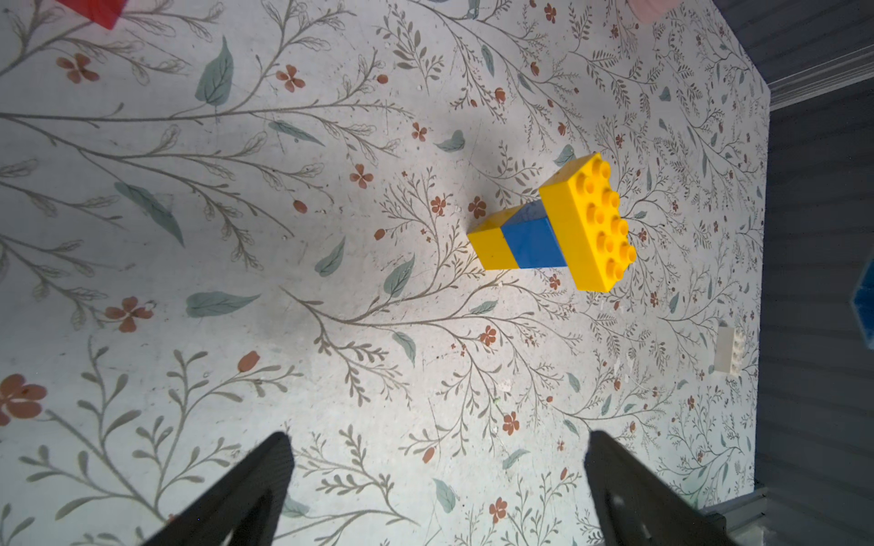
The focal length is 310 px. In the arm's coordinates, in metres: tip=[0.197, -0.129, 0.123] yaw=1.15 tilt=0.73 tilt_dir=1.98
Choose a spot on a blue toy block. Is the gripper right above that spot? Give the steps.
Blue toy block: at (529, 235)
Where the gripper would land: (344, 368)
Error right in the image ≈ 0.094 m
Error up in the image ≈ 0.076 m
Image right, in the arm's axes = (cos(yaw), sin(yaw)) = (cos(1.15), sin(1.15)) = (0.408, 0.913)
Image up, in the arm's axes = (-sin(yaw), cos(yaw)) = (-0.913, 0.408)
Move = error right * image right + error up * image up = 0.094 * (0.408, 0.913) + 0.076 * (-0.913, 0.408) = (-0.031, 0.117) m
Target = tip + move = (0.197, -0.129) + (-0.031, 0.117) = (0.166, -0.012) m
Distance to move = sqrt((-0.031)^2 + 0.117^2) = 0.121 m
Lined up (within 0.02 m)? 0.121 >= 0.02, so no
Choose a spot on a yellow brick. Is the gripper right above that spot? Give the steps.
Yellow brick: at (581, 199)
Where the gripper would land: (344, 368)
Error right in the image ≈ 0.089 m
Error up in the image ≈ 0.087 m
Image right, in the arm's axes = (cos(yaw), sin(yaw)) = (cos(1.15), sin(1.15)) = (0.408, 0.913)
Image up, in the arm's axes = (-sin(yaw), cos(yaw)) = (-0.913, 0.408)
Move = error right * image right + error up * image up = 0.089 * (0.408, 0.913) + 0.087 * (-0.913, 0.408) = (-0.043, 0.117) m
Target = tip + move = (0.197, -0.129) + (-0.043, 0.117) = (0.154, -0.012) m
Distance to move = sqrt((-0.043)^2 + 0.117^2) = 0.125 m
Lined up (within 0.02 m)? 0.125 >= 0.02, so no
